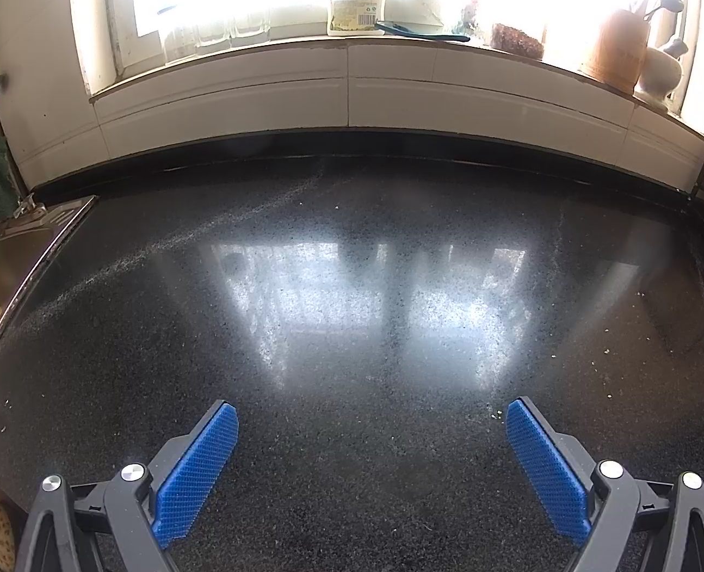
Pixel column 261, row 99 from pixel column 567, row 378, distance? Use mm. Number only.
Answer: 490
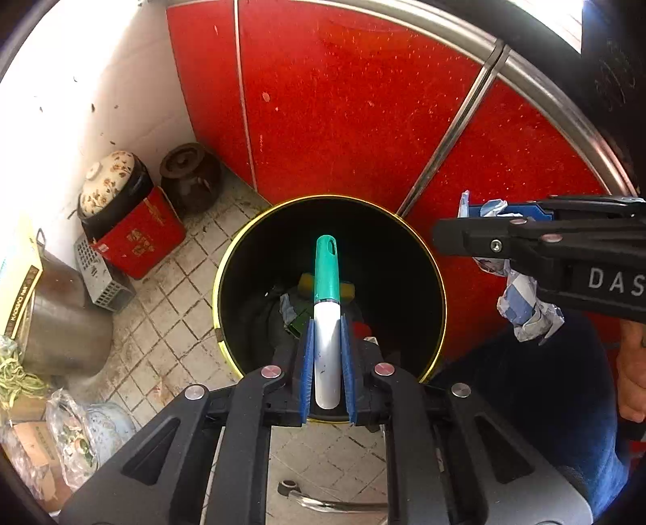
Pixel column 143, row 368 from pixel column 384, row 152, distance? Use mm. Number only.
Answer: 859
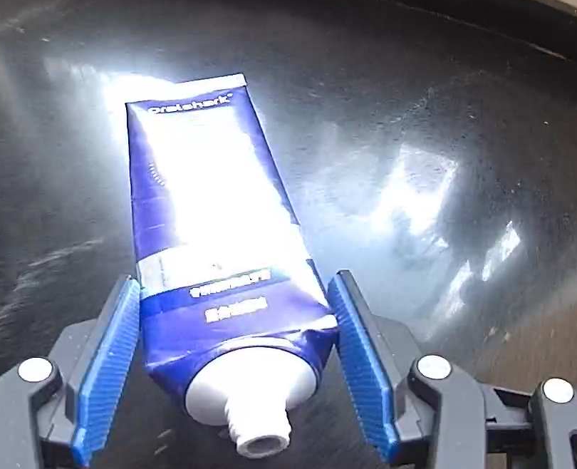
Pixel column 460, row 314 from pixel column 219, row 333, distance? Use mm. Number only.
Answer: 119
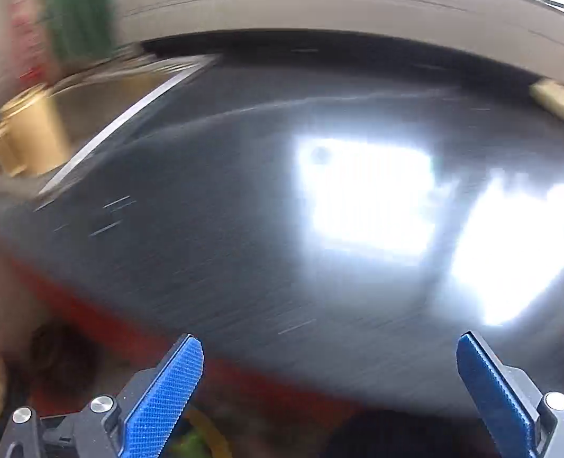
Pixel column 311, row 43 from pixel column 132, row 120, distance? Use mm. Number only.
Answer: 337
